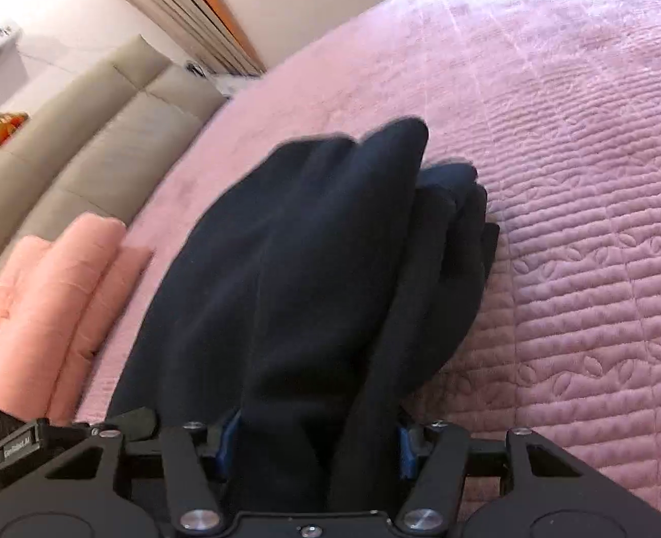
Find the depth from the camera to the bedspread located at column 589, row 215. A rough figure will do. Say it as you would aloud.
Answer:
Twenty centimetres
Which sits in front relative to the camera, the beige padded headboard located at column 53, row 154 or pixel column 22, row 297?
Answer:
Pixel column 22, row 297
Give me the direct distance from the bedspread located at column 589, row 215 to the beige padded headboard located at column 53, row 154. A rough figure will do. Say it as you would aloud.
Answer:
One hundred fifty-one centimetres
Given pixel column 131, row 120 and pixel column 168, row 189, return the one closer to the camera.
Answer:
Pixel column 168, row 189
